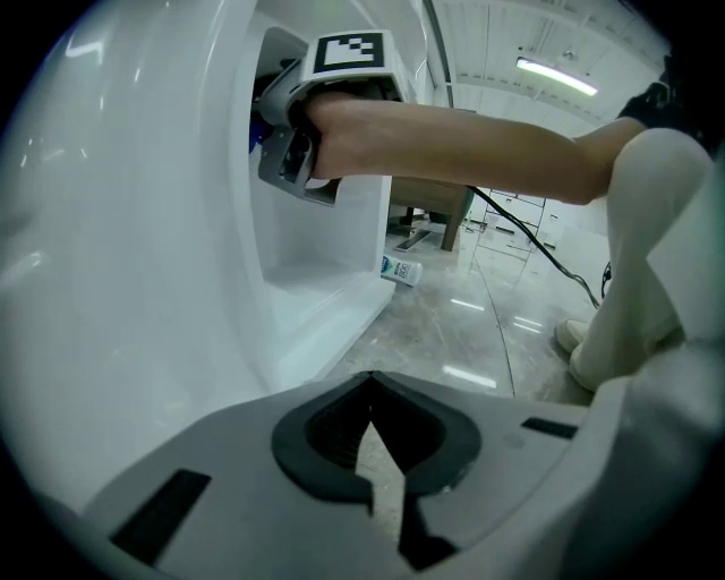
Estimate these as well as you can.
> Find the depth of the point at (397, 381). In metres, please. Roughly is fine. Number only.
0.09
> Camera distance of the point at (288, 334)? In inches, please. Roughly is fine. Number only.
8
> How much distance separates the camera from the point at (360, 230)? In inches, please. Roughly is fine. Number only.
13
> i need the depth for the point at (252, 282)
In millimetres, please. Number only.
122
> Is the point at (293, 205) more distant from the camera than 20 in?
no
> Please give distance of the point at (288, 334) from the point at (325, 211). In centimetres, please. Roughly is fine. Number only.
25
